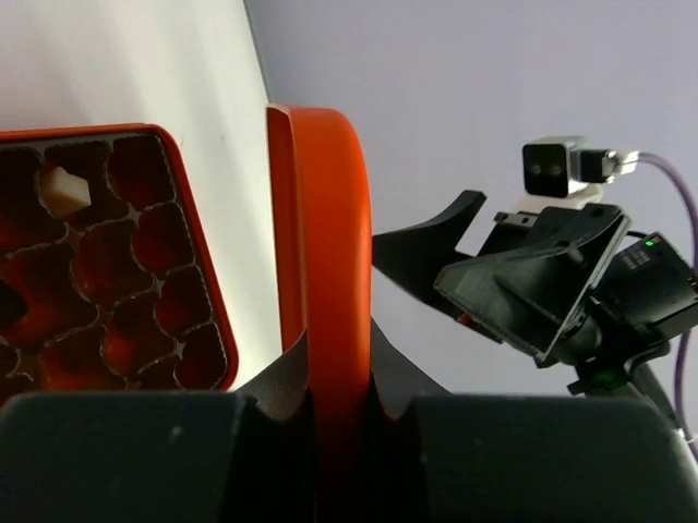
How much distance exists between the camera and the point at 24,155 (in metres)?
0.184

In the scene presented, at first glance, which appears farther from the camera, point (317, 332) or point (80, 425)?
point (317, 332)

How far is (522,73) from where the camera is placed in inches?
22.47

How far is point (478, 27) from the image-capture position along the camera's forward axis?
0.558 meters

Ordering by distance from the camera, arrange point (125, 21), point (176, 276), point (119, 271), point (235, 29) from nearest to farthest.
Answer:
point (119, 271) < point (176, 276) < point (125, 21) < point (235, 29)

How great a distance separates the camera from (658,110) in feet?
1.832

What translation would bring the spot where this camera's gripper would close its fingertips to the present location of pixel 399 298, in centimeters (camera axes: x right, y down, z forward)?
(9.1, 4.2, 60.8)

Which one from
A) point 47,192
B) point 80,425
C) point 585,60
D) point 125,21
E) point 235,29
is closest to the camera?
point 80,425

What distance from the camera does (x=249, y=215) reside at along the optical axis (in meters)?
0.479

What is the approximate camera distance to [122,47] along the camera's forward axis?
1.026 ft

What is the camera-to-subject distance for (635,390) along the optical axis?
1.059 feet

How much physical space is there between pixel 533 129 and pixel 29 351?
0.617m

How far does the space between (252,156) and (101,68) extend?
0.707ft

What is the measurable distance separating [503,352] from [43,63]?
2.440 ft

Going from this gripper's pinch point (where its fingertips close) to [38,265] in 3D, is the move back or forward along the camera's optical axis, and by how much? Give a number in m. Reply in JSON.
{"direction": "forward", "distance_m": 0.046}

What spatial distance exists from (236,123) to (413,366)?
17.32 inches

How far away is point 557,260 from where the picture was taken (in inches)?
9.85

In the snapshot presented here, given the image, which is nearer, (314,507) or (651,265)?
(314,507)

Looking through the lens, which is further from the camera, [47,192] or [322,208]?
[47,192]

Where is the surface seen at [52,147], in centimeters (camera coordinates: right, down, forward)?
(-13.7, -5.4, 19.5)

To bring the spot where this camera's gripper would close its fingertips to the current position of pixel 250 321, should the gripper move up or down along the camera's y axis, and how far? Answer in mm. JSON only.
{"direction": "down", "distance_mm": 44}

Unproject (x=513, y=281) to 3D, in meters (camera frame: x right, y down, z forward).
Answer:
(0.091, 0.010, 0.240)

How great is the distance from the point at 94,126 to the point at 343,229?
0.649 feet

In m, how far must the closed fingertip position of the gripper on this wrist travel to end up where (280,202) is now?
0.073

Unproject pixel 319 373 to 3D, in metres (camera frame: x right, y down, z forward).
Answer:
(-0.006, 0.020, 0.080)

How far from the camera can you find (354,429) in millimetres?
81

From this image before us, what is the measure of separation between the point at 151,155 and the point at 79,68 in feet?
0.258
